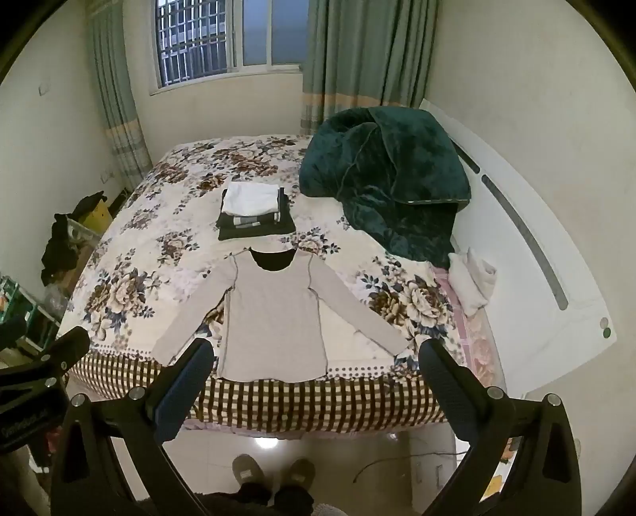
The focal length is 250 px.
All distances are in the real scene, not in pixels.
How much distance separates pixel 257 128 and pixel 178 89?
781 millimetres

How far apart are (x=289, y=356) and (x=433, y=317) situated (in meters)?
0.436

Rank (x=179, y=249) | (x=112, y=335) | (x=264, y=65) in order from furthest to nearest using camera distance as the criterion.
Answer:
(x=264, y=65)
(x=179, y=249)
(x=112, y=335)

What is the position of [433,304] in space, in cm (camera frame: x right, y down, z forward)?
(36.3, 10.7, 70.1)

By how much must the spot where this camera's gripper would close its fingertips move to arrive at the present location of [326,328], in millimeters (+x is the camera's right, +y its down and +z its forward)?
(23, 119, 506)

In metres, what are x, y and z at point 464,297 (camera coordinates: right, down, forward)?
(0.494, 0.093, 0.709)

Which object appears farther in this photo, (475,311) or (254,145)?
(254,145)

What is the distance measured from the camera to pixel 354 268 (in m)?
0.773

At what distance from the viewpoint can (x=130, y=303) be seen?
0.642 metres

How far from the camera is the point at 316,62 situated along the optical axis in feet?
4.037

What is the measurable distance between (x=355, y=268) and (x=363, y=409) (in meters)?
0.429

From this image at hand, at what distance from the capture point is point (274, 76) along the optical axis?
1347 mm

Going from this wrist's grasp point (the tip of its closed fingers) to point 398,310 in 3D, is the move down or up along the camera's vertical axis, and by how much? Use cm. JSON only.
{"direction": "down", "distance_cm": 8.3}

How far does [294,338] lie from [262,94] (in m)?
1.759

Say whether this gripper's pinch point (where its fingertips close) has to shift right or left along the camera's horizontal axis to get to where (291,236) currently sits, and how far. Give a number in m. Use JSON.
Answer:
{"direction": "left", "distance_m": 0.091}

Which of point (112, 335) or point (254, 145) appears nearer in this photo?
point (112, 335)

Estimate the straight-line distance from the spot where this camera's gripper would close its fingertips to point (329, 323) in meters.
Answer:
0.527

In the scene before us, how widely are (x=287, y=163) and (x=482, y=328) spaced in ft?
3.719

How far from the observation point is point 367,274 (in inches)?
29.94

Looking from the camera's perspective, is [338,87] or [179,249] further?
[338,87]

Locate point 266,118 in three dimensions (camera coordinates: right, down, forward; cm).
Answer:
(-39.3, -118.9, 162.6)

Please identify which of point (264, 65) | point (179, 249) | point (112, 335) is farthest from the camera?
point (264, 65)

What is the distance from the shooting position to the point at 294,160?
1181mm

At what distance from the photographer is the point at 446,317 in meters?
0.675

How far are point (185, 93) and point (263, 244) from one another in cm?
165.6

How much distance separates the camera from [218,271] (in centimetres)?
73.0

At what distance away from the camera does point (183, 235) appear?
82.9cm
